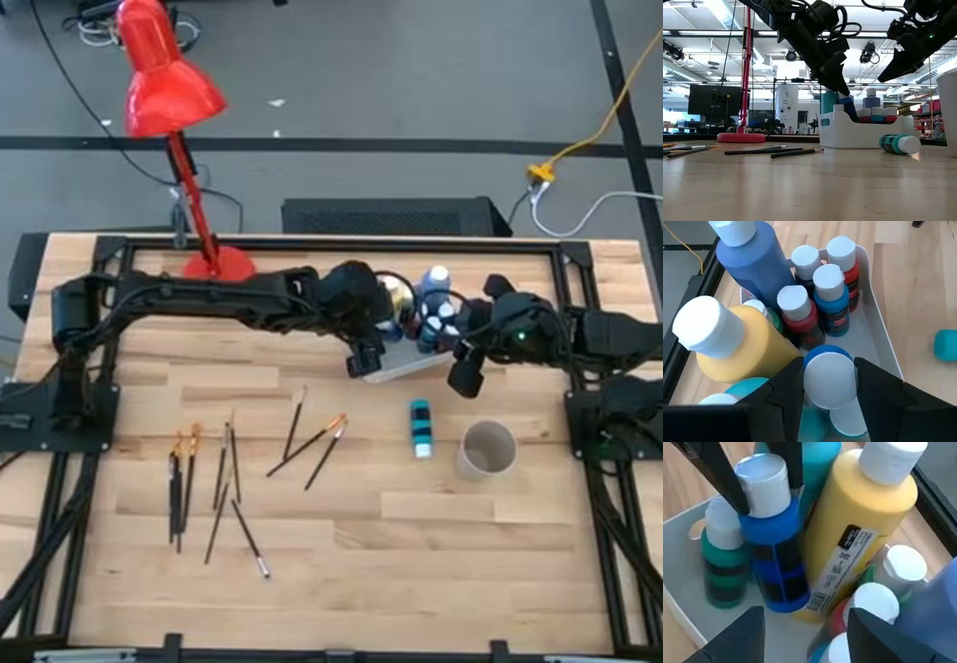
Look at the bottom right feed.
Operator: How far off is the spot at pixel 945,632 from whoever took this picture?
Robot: ~16 cm
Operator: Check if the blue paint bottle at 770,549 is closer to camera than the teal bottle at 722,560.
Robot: yes
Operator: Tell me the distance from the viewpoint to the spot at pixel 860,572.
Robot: ~22 cm
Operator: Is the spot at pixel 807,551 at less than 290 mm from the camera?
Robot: yes
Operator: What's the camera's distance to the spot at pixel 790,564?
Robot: ~20 cm
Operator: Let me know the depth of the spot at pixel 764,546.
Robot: ~18 cm
